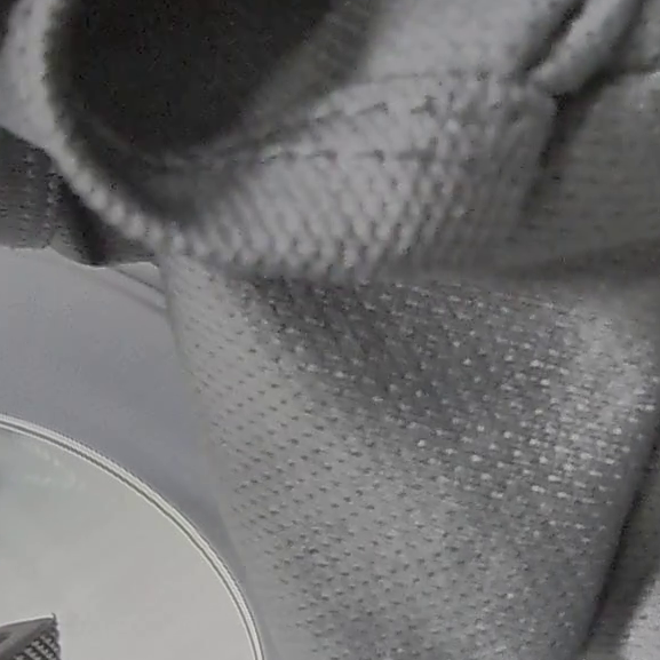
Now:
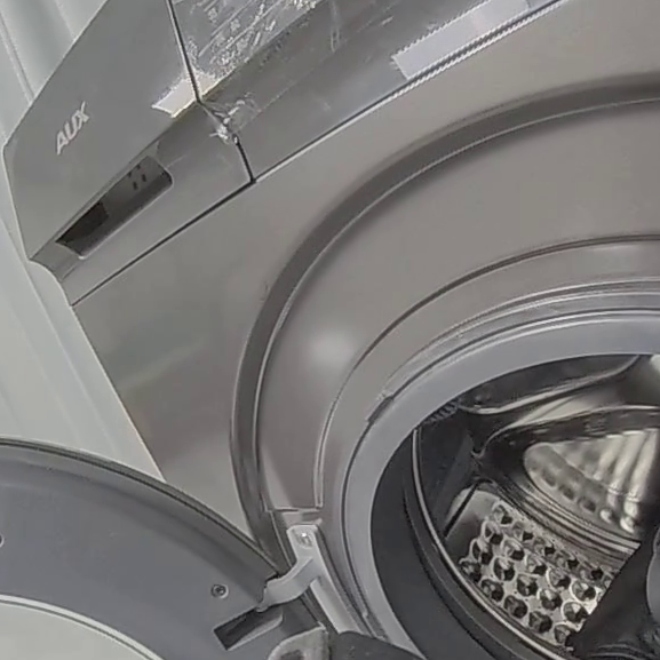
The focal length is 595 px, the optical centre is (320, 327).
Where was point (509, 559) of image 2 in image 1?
hidden
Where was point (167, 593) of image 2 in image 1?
[146, 382]
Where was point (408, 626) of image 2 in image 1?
hidden
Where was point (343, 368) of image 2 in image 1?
hidden
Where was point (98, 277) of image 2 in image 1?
hidden
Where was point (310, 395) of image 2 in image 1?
hidden
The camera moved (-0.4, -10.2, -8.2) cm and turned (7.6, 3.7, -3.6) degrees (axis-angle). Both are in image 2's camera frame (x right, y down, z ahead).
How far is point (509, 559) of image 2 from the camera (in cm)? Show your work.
In image 1: hidden, so can't triangulate
Estimated depth ≈ 54.3 cm
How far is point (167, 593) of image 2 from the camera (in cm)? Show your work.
In image 1: (146, 382)
Lens distortion: too large to triangulate
Estimated depth ≈ 31.5 cm
